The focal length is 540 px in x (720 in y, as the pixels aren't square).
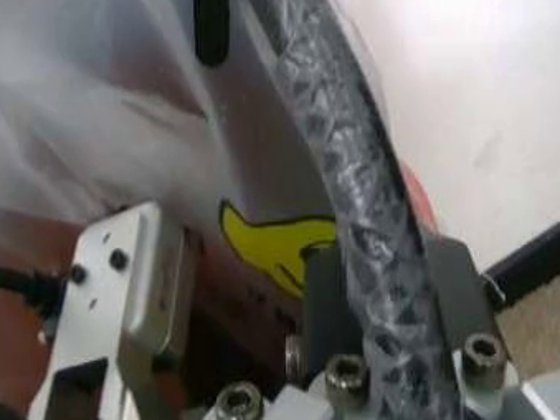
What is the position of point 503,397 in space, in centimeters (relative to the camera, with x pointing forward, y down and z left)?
(8.6, 2.3, -3.7)

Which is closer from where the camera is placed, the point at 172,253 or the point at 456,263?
the point at 456,263

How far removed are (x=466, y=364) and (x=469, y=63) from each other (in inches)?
16.01

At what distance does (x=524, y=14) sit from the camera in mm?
451

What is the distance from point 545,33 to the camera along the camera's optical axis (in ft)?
1.52

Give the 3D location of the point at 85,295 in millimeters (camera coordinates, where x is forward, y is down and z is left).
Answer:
(194, 23, 68)

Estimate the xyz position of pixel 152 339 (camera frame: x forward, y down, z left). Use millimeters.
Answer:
(184, 33, 43)

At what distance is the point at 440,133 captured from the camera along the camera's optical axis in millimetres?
478

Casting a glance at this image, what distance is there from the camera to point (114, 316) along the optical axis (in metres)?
0.18

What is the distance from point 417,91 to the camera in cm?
45.9

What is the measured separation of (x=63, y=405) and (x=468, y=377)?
0.13 m

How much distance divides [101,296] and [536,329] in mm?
489

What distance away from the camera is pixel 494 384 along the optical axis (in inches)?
3.57

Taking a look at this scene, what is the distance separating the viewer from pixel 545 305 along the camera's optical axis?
0.55 m

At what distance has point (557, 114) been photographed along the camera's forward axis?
1.627 ft

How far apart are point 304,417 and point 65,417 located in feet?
0.37

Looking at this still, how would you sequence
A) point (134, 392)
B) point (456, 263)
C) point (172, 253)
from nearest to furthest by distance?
point (456, 263) < point (134, 392) < point (172, 253)

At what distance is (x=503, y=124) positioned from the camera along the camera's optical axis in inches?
19.17

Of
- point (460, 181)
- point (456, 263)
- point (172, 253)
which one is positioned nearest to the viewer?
point (456, 263)

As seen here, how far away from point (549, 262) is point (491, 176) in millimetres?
121
